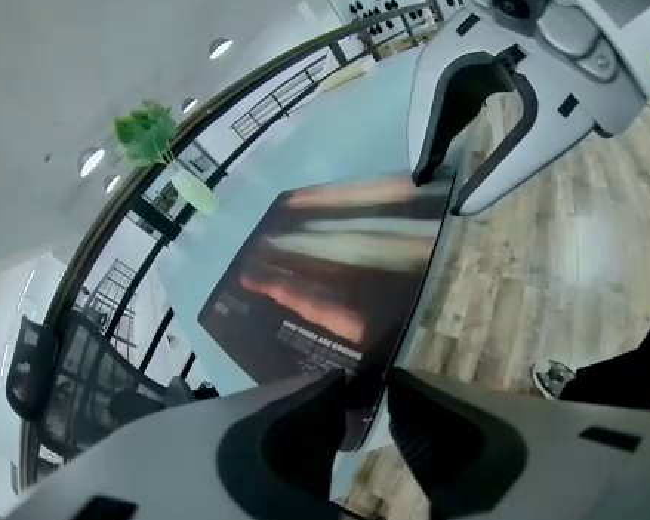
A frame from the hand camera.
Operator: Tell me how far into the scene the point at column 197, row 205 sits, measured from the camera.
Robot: It's 48.3 cm away.
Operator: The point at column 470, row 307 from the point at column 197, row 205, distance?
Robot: Estimated: 96.4 cm.
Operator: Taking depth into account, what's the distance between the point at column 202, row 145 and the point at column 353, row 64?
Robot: 646.4 cm
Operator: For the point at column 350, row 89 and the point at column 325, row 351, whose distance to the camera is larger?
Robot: Farther: the point at column 350, row 89
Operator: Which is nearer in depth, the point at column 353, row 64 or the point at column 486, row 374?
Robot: The point at column 486, row 374.
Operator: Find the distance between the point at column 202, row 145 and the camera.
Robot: It's roughly 560.2 cm from the lens.
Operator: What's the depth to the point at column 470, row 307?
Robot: It's roughly 76.2 cm from the lens.
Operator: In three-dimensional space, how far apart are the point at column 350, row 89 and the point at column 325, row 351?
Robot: Just about 73.2 cm.
